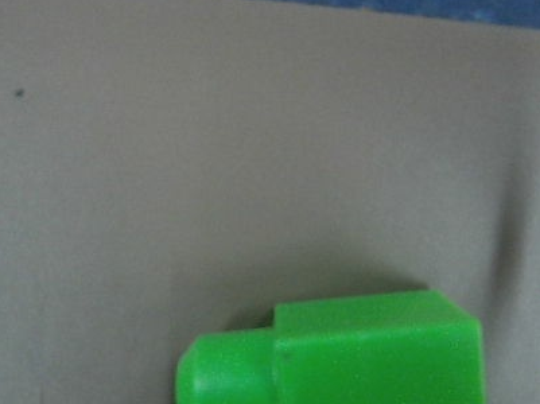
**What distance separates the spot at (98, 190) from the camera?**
about 14.0 cm

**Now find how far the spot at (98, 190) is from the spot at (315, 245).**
about 5.0 cm

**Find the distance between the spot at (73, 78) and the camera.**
about 13.7 cm

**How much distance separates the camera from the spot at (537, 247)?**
about 14.5 cm

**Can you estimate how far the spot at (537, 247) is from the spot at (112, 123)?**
about 10.1 cm

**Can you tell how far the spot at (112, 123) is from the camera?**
about 13.8 cm

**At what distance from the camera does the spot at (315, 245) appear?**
about 14.1 cm

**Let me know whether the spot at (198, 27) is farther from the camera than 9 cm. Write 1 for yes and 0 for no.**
1

